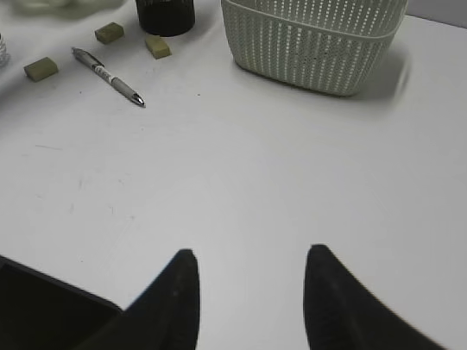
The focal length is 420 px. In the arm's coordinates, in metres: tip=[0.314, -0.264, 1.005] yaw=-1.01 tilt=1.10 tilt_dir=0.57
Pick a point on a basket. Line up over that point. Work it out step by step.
Basket: pixel (312, 44)
Spot straight below the gripper: below the image
Gap right in the image ≈ 0.069 m
Gap up in the image ≈ 0.355 m
Image right, in the arm's axes = (cos(yaw), sin(yaw)) = (cos(-1.01), sin(-1.01)) = (0.532, -0.847)
Image up, in the arm's axes = (-sin(yaw), cos(yaw)) = (0.847, 0.532)
Move = gap right × image right + gap up × image up = 0.069 × (0.532, -0.847) + 0.355 × (0.847, 0.532) = (0.337, 0.130) m
New position = tip + move = (0.314, -0.264) + (0.337, 0.130) = (0.651, -0.134) m
Distance to move = √(0.337² + 0.130²) = 0.361 m
Lined up before the move (within 0.02 m)? 0.361 ≥ 0.02, so no
